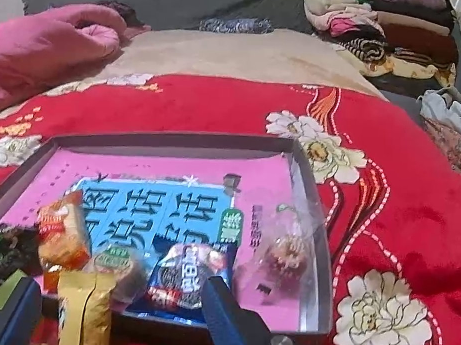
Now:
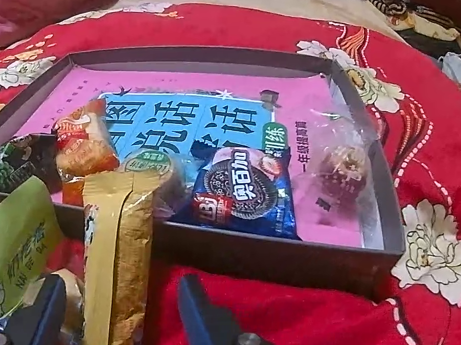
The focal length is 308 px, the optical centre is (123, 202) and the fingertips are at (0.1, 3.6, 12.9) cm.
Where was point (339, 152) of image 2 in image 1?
[280, 243]
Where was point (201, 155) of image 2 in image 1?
[160, 248]
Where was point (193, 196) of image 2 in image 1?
[148, 289]
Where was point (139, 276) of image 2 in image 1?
out of view
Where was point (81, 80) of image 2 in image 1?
[63, 163]
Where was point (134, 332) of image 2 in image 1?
out of view
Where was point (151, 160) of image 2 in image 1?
[115, 255]
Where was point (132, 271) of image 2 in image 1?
out of view
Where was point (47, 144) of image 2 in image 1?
[31, 236]
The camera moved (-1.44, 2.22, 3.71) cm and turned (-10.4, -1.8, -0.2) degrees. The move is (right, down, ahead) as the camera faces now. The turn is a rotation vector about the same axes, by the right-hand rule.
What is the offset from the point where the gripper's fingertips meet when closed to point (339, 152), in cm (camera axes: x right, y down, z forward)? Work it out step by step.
Same point in image 1: (280, 243)
Lens distortion: too large to triangulate
Estimated depth ~ 13.8 cm
Right of the camera ~ 12.0 cm
Down from the camera ~ -2.8 cm
Offset = (right, down, depth) - fingertips = (12.0, -2.8, 13.8) - (0.1, 3.6, 12.9) = (11.9, -6.4, 0.9) cm
Would closing now pinch that exact spot? no
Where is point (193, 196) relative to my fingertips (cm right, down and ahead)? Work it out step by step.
Same point in image 1: (148, 289)
Lens distortion: small
Corrected for the turn = (148, 289) rotated by (10.4, 1.8, 0.2) degrees = (157, 231)
Shift in x = 157 - 193 = -36 px
Pixels from centre = 157 - 123 = 34 px
Depth = (focal length * move right - pixels from centre * move ahead) / shift = (308 * (-1.44) - 34 * 3.71) / (-36) = (-443.52 - 126.14) / (-36) = -569.66 / (-36) = 15.8 cm
Right of the camera = (x - centre x) * depth / focal length = (193 - 123) * 15.8 / 308 = 3.6 cm
Down from the camera = (y - centre y) * depth / focal length = (196 - 202) * 15.8 / 308 = -0.3 cm
Offset = (right, down, depth) - fingertips = (3.6, -0.3, 15.8) - (0.1, 3.6, 12.9) = (3.5, -3.9, 2.9) cm
Would closing now pinch that exact spot? no
